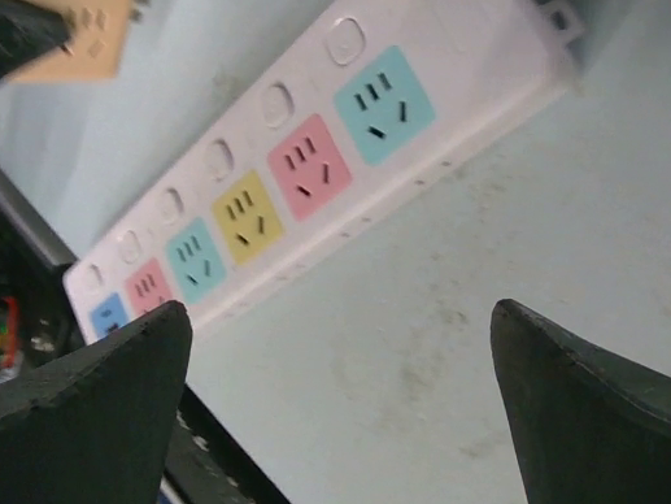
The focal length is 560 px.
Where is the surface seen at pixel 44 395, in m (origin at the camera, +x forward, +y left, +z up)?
(0.087, 0.045, -0.022)

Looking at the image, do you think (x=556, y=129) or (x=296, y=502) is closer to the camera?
(x=556, y=129)

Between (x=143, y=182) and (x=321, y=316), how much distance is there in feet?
0.49

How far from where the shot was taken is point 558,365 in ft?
0.33

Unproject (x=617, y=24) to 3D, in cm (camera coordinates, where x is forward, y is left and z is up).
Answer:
(18.8, -9.7, 7.8)

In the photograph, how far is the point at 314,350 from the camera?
0.28 m

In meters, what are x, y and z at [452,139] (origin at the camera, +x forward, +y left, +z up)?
(0.195, -0.041, 0.039)

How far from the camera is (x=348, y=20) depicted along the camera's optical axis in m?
0.21

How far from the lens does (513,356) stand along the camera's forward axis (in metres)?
0.13

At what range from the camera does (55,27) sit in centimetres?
21.6

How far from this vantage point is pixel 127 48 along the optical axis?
1.116 ft

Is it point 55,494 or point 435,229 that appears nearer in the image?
point 55,494

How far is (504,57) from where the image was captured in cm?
18.2

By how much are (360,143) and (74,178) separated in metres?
0.25

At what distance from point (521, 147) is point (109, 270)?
233 mm

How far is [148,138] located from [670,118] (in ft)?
0.89

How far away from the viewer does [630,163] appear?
190 millimetres

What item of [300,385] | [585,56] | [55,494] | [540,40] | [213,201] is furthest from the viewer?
[300,385]

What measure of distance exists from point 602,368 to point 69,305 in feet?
1.22

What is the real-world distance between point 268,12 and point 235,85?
4.0 centimetres

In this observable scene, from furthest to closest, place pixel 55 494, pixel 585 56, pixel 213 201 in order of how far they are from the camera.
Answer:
1. pixel 213 201
2. pixel 585 56
3. pixel 55 494

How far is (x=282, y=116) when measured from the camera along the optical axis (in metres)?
0.24

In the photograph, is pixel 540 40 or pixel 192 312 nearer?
pixel 540 40
